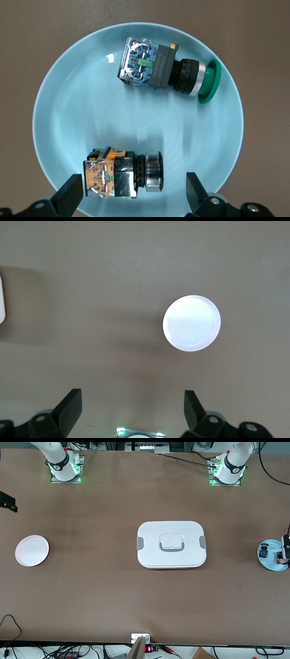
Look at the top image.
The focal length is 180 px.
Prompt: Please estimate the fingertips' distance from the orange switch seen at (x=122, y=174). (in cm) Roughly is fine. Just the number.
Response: 2

